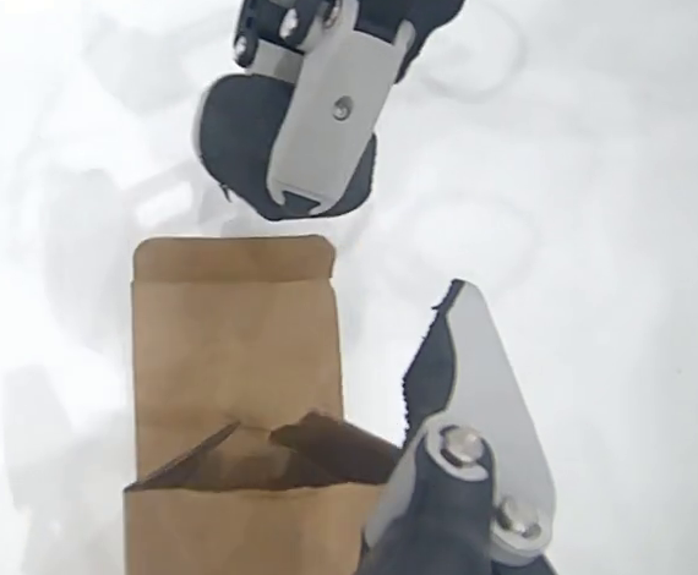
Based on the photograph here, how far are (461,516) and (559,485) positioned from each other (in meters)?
0.196

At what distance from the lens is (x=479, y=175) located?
30.6cm

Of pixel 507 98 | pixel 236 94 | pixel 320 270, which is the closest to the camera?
pixel 236 94

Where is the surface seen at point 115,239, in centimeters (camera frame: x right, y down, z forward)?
(-9.8, -2.1, 24.1)

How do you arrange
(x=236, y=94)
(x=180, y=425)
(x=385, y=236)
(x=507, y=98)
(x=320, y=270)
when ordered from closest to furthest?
(x=236, y=94), (x=180, y=425), (x=320, y=270), (x=385, y=236), (x=507, y=98)

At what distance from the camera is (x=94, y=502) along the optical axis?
203 millimetres

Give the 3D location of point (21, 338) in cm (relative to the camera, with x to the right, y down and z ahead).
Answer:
(-12.9, 2.2, 21.4)

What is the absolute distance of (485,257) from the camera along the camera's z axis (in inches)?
11.44

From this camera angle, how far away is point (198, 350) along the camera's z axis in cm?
22.4

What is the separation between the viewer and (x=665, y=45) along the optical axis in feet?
1.222

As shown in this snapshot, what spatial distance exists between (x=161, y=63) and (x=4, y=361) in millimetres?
167

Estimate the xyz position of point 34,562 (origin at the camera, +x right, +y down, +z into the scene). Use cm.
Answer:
(-10.7, 10.0, 18.9)

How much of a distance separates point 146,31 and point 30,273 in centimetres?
14.6

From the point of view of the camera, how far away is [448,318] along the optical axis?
12.0 cm

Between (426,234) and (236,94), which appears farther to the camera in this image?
(426,234)

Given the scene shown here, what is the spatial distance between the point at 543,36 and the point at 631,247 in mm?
124

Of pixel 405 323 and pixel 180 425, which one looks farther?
pixel 405 323

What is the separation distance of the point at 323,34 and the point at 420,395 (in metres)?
0.096

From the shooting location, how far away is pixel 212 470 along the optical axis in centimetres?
21.2

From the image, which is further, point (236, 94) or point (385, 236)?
point (385, 236)

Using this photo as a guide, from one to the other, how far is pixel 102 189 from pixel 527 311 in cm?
19.3

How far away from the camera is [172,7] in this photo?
0.294 meters

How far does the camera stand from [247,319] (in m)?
0.233
